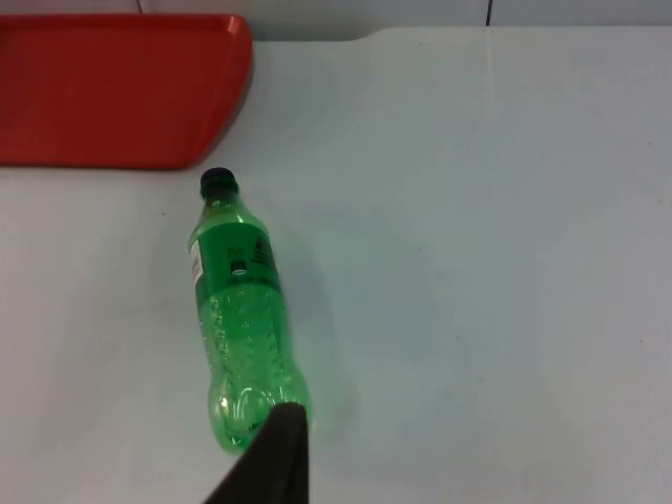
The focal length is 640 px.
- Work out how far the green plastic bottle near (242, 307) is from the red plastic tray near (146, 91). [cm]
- 36.7 cm
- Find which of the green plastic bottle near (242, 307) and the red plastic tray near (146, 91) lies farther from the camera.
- That's the red plastic tray.
